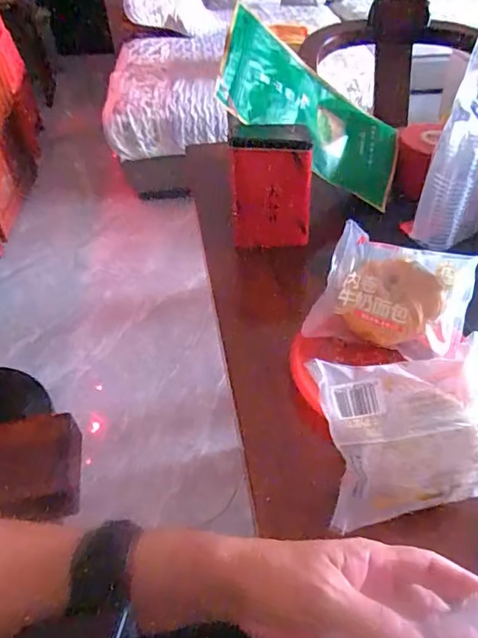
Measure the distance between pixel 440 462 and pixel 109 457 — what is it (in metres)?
1.048

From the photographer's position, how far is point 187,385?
4.503 feet

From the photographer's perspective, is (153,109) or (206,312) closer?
(206,312)

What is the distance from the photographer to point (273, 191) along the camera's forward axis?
0.572 m

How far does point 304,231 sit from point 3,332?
132.3cm

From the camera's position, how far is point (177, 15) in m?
2.391

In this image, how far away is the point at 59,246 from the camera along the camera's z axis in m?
1.945

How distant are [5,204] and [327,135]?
65.16 inches

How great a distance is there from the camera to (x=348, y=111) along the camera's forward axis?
713 millimetres

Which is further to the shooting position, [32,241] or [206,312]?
[32,241]

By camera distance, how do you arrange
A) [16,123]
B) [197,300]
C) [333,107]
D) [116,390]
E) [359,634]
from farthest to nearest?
1. [16,123]
2. [197,300]
3. [116,390]
4. [333,107]
5. [359,634]

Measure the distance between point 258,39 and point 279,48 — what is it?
0.043 meters

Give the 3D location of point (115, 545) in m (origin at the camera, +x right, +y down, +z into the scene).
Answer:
(-0.078, 0.145, 0.329)

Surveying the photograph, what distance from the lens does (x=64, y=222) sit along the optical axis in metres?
2.068

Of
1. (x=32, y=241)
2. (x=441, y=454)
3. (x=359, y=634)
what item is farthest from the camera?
(x=32, y=241)

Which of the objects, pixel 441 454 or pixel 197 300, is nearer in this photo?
pixel 441 454

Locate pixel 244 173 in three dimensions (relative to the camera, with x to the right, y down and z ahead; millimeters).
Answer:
(7, -162, 566)

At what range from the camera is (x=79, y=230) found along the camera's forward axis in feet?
6.561

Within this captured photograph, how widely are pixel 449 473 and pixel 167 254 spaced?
1523 mm

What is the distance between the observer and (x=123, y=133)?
189.4cm

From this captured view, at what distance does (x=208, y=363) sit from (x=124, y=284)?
0.494 meters

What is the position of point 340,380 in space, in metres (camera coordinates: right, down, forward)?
(0.075, 0.045, 0.361)

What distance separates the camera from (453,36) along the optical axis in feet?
4.027
